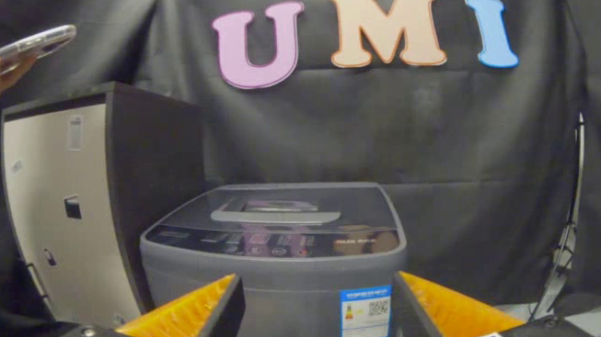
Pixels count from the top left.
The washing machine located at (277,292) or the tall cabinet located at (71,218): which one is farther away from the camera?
the tall cabinet

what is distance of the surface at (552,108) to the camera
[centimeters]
about 71.9 centimeters

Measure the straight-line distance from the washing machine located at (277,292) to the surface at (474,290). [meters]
about 0.873 meters

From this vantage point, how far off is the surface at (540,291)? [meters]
about 0.834 meters

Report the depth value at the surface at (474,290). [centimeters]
about 83.3 centimeters

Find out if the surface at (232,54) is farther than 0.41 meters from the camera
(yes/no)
yes

